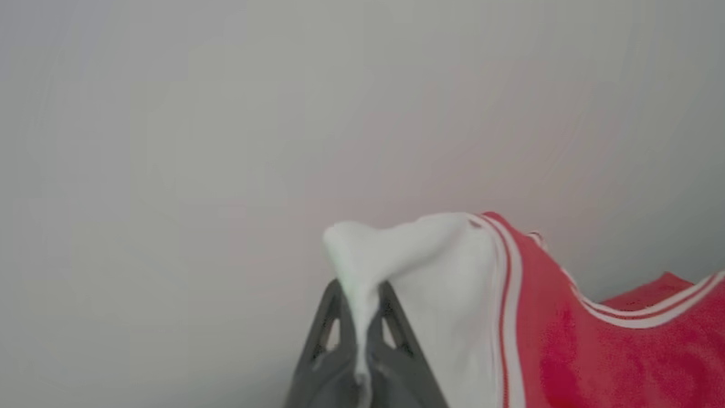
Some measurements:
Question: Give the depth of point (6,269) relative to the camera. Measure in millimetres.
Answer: Roughly 329 millimetres.

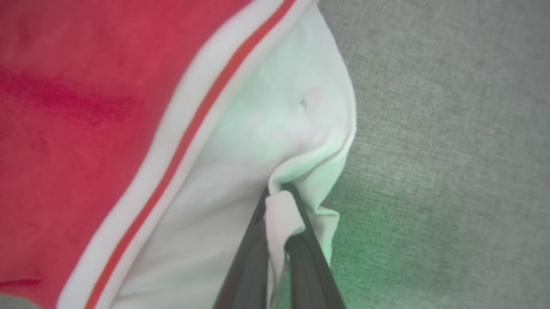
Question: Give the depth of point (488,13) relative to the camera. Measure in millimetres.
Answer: Roughly 93 millimetres.

